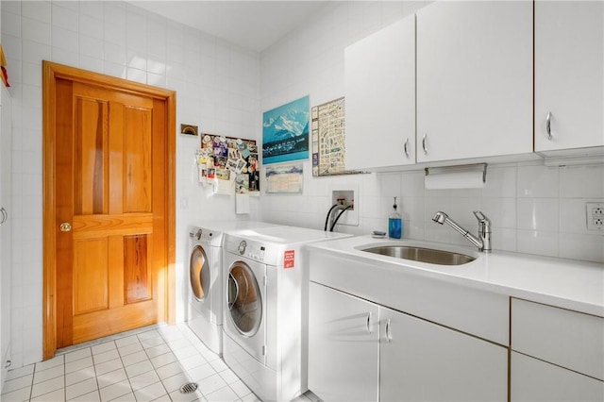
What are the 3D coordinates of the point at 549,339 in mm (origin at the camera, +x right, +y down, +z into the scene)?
(740, 413, 851)

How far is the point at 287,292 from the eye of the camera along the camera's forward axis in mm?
1606

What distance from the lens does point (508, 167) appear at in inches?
57.2

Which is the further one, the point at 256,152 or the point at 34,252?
the point at 256,152

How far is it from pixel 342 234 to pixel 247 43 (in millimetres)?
2305

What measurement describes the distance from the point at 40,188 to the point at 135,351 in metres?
1.38

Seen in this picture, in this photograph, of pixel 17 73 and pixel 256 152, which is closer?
pixel 17 73

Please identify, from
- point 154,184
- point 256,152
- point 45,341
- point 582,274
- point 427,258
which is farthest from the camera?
point 256,152

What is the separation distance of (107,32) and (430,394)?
10.5ft

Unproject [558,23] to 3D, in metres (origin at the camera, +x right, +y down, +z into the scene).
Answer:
(0.92, -0.64, 1.02)

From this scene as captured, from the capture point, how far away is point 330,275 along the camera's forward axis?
60.1 inches

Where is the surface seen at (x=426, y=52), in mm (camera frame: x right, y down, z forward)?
(607, -727, 1394)

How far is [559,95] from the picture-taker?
102 cm

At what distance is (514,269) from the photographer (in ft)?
3.68

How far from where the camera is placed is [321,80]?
96.9 inches

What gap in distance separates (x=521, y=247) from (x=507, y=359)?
0.71 m

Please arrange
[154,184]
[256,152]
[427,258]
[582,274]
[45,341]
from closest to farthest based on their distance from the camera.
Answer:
[582,274], [427,258], [45,341], [154,184], [256,152]

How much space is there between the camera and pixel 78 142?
226 cm

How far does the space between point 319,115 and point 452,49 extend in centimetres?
128

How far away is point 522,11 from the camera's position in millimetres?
1098

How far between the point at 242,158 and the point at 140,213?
111 centimetres

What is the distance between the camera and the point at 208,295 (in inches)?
87.2
